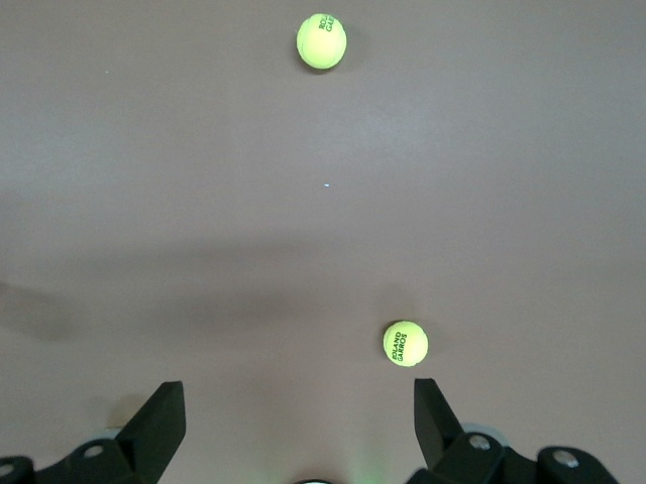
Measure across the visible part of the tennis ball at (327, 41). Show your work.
Real size ≈ 6.5 cm
Opposite edges: (297, 41), (345, 41)
Size in the image = 345 − 297 = 48 px
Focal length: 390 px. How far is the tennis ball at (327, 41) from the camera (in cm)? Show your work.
Distance = focal length × real size / size in the image = 390 × 6.5 / 48 = 52.8 cm
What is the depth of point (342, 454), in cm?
68.2
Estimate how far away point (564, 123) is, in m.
0.587
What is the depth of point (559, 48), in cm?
56.9
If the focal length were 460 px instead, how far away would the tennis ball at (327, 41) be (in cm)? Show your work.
Distance = focal length × real size / size in the image = 460 × 6.5 / 48 = 62.3 cm
